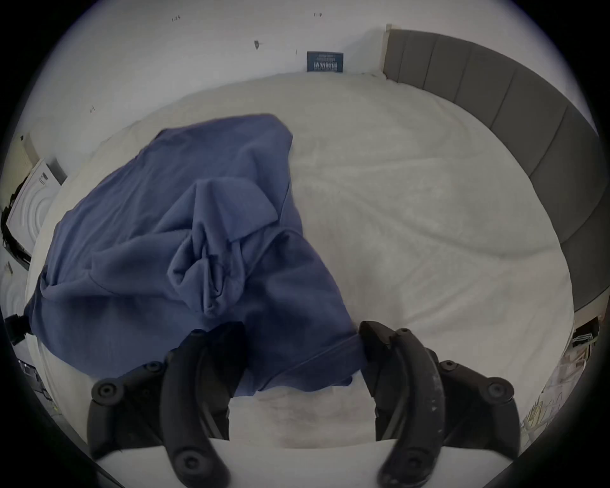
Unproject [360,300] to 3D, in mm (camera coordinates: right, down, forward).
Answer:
(35, 36, 108)

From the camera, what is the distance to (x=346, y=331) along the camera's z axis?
9.9 cm

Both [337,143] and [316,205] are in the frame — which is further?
[337,143]

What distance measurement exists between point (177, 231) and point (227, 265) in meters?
0.05

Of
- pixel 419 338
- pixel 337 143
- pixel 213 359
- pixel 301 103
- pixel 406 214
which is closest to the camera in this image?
pixel 213 359

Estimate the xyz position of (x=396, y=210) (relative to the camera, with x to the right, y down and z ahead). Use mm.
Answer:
(78, -29, 140)

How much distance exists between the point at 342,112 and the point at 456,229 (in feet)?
0.79

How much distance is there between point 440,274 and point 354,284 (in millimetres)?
72

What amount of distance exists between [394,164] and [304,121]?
141 millimetres

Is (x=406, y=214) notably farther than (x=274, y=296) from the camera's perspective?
Yes

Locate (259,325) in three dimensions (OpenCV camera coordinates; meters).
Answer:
(-0.029, 0.051, 0.105)

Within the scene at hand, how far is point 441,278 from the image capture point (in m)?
0.11

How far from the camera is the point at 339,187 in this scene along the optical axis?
15.2cm

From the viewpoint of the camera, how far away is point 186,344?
65 millimetres

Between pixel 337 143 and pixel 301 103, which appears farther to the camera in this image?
pixel 301 103

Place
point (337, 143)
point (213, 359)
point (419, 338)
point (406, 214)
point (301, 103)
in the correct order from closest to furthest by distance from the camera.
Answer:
point (213, 359), point (419, 338), point (406, 214), point (337, 143), point (301, 103)

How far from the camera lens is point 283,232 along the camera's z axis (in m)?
0.12

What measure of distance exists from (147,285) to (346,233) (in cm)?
16.5

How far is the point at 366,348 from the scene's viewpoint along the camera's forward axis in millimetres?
91

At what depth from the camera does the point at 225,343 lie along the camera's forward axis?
7.9 cm

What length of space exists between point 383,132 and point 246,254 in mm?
237

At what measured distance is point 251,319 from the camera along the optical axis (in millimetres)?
106

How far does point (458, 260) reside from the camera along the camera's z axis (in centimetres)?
11.5
